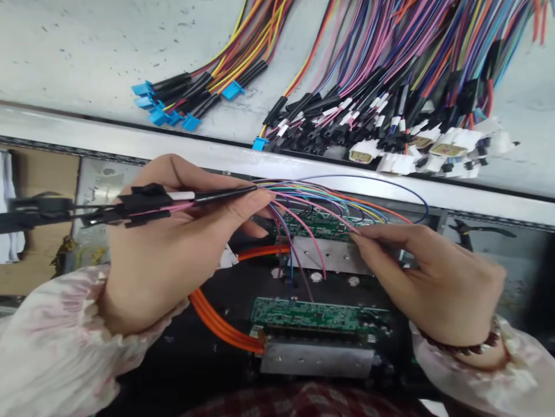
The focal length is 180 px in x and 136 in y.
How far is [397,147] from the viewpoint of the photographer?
196 millimetres

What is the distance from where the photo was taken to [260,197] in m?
0.117

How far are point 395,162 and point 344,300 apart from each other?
0.703 feet

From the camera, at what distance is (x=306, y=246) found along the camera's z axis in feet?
0.576

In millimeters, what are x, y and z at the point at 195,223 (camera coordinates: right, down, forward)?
(-47, 11, 101)

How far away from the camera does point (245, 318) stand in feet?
0.663

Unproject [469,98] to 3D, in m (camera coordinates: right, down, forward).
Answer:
(0.189, -0.144, 0.188)

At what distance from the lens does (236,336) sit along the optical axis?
181 mm

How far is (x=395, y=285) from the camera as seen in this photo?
0.470ft

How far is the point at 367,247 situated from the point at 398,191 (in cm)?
11.1

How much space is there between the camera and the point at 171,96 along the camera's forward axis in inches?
7.63

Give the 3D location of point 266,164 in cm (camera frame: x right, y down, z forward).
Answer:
(-1.2, -6.2, 19.2)

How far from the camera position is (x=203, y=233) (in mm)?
97

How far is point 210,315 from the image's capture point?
176mm
